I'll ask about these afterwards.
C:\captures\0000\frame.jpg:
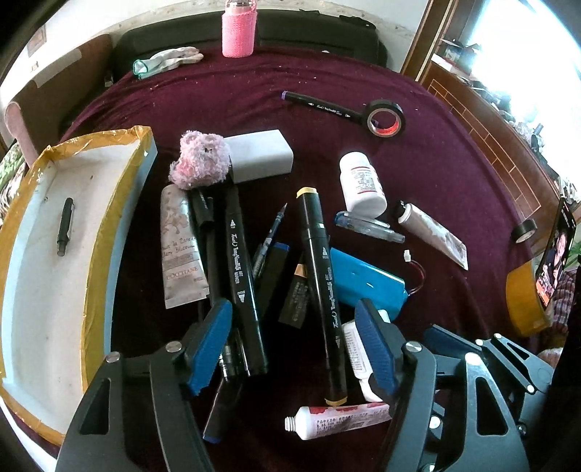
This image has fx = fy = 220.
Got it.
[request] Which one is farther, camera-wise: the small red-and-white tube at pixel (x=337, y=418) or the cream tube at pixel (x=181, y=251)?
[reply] the cream tube
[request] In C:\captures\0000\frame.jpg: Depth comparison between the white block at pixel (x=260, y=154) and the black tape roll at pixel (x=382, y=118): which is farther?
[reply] the black tape roll
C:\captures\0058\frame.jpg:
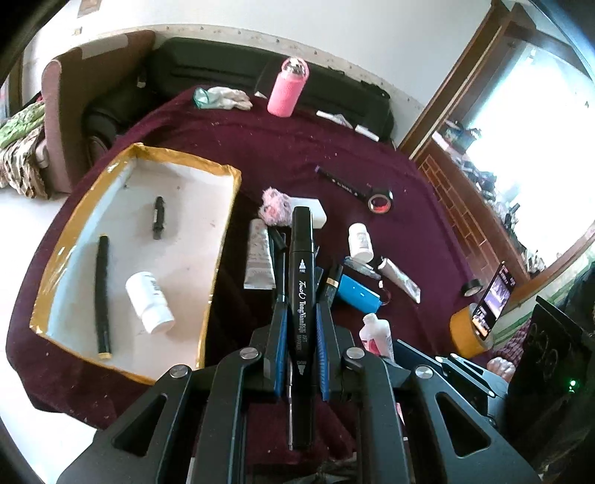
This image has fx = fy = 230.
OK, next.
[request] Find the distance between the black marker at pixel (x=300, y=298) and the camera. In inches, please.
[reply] ~4.6 in
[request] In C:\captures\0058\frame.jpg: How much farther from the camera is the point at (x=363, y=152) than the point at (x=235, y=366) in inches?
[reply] ~22.4 in
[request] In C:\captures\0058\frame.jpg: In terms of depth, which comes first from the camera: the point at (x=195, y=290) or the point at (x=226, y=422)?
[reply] the point at (x=226, y=422)
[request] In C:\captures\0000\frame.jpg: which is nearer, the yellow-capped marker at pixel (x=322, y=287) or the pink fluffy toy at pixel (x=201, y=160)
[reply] the yellow-capped marker
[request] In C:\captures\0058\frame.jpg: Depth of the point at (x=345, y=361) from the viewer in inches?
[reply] ~2.9 in
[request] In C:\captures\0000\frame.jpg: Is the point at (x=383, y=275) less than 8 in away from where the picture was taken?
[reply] yes
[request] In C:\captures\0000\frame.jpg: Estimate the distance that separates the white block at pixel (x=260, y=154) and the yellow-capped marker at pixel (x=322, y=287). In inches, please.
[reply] ~4.9 in
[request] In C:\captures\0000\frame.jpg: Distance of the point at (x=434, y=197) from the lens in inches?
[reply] ~9.2 in
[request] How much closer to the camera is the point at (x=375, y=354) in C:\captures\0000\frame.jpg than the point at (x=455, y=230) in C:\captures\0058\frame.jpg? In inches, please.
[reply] 37.5 in
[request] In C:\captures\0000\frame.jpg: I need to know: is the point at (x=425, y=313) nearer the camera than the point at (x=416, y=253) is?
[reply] yes
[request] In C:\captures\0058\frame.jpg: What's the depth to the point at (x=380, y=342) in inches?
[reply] ~5.8 in
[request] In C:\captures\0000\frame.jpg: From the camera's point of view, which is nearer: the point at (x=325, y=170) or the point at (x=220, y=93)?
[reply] the point at (x=325, y=170)
